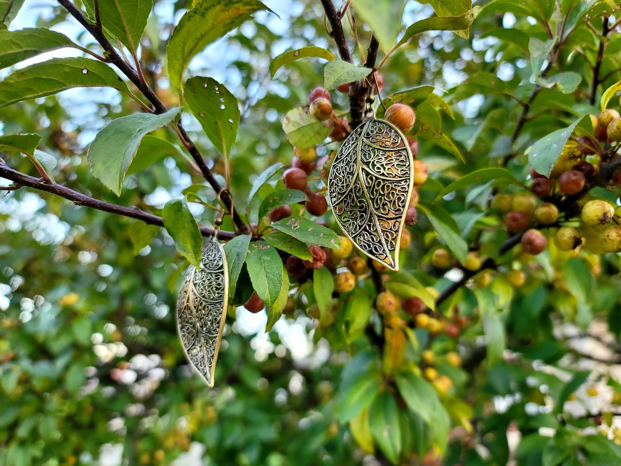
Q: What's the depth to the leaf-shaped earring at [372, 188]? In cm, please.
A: 15.6 centimeters, roughly.
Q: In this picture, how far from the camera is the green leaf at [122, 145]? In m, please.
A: The camera is 0.149 meters from the green leaf at [122, 145].
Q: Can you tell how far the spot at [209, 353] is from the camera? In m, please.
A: I'd say 0.166 meters.
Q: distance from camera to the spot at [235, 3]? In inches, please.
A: It's about 6.2 inches away.
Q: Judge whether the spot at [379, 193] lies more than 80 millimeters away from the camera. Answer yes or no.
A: yes
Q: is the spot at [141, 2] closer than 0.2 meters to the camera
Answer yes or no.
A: yes
